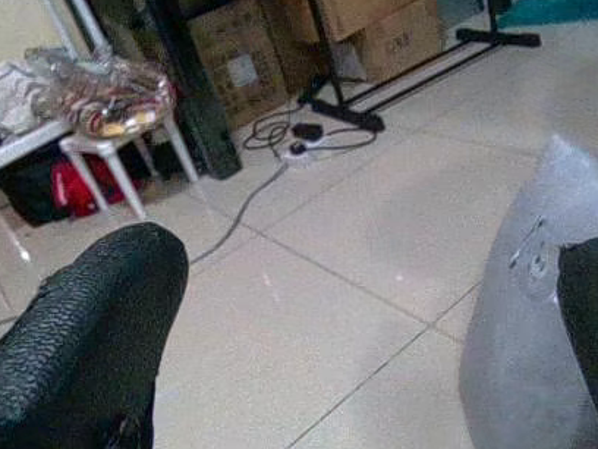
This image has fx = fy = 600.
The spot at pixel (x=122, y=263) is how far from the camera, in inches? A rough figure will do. The camera is 3 inches from the spot at pixel (x=122, y=263).
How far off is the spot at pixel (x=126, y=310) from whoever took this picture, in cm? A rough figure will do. I'd estimate 8 centimeters.
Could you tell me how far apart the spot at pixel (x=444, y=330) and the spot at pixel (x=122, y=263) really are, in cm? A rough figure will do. It's about 99 centimeters.
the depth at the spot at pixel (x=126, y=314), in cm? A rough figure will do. It's roughly 8 centimeters from the lens.
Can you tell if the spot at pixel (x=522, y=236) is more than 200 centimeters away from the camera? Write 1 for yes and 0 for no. 0
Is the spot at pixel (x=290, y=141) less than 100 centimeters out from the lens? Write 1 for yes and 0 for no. 0
